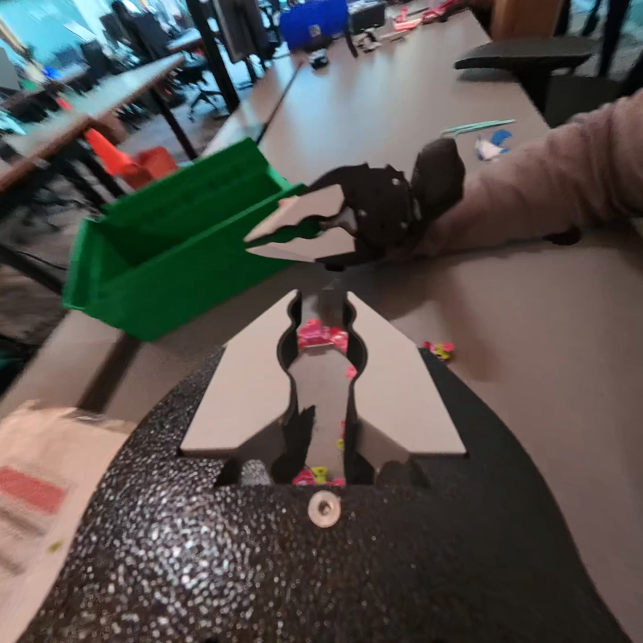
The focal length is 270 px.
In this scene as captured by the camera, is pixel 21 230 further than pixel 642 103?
Yes

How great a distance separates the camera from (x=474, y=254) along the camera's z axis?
12.29 inches

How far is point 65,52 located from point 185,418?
275.45 inches

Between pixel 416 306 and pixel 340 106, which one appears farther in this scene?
pixel 340 106

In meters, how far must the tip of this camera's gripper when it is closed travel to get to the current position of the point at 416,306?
0.17

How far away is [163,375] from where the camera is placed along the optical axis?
12.75 inches

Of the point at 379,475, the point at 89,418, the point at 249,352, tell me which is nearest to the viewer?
the point at 379,475

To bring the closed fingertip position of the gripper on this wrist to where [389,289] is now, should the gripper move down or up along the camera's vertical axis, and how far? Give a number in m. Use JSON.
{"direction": "up", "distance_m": 0.022}

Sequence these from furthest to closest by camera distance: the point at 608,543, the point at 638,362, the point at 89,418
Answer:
the point at 89,418
the point at 638,362
the point at 608,543

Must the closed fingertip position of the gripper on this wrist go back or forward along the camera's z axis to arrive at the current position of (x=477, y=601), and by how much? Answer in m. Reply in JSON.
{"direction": "back", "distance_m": 0.112}

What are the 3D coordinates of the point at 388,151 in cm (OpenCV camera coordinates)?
(12.7, -32.3, 51.4)

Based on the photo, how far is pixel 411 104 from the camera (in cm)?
60.7

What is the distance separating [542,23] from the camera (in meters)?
0.94

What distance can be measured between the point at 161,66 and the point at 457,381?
9.998 feet

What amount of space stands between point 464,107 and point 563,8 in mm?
1267

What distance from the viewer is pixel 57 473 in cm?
27.9

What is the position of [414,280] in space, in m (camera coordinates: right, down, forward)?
(0.108, -0.048, 0.313)

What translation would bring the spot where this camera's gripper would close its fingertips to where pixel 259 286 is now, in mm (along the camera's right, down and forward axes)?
(-85, -33, 219)

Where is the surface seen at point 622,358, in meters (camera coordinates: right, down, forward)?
(0.242, 0.030, 0.217)

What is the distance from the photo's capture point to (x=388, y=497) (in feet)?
0.17

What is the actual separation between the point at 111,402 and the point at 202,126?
4.24m

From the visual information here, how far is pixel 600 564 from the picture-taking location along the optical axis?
16.1 cm

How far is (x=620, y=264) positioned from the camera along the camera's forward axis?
10.30 inches

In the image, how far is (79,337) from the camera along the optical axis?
403 mm

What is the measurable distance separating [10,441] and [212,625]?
0.46 m

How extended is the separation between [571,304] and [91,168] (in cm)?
253.8

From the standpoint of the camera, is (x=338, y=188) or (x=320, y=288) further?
(x=320, y=288)
